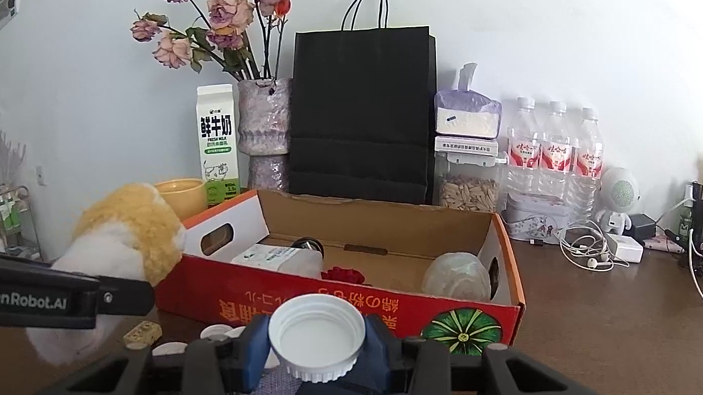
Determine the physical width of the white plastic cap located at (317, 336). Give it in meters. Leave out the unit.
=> 0.031
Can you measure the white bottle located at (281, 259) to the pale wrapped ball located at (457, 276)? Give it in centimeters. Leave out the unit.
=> 16.7
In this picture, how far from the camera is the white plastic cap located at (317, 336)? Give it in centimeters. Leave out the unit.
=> 12.4
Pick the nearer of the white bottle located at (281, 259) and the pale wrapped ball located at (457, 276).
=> pale wrapped ball
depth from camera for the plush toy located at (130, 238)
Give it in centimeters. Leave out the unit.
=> 18.1
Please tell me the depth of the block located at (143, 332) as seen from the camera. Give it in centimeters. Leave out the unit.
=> 29.6
